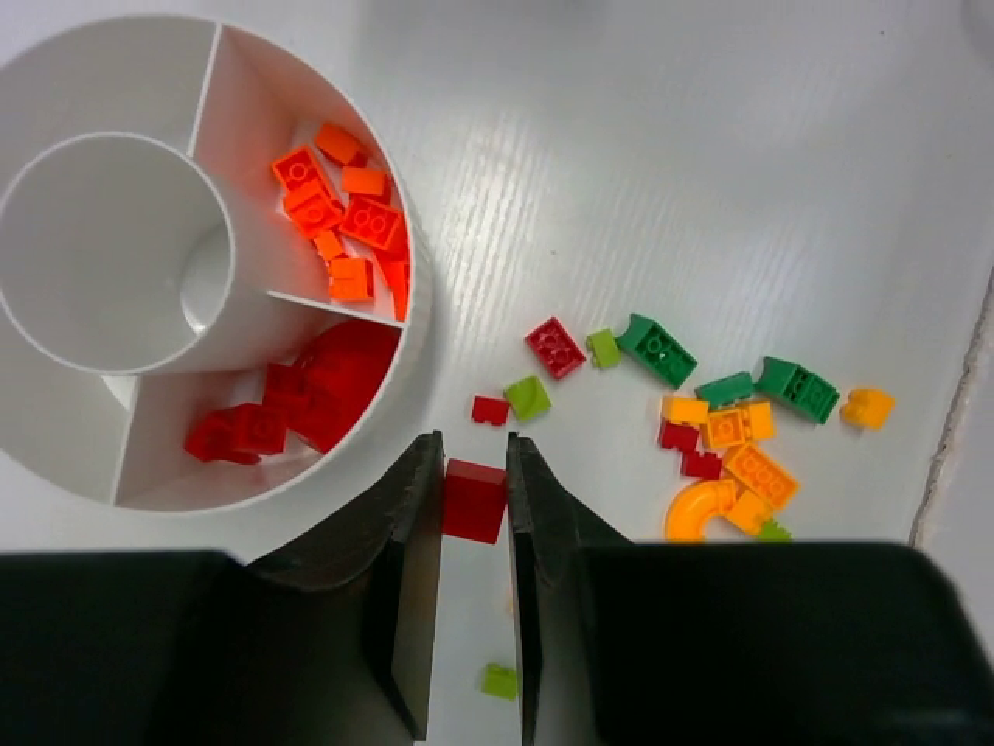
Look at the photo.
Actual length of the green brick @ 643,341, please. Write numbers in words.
three centimetres

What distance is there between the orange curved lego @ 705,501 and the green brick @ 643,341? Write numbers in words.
eight centimetres

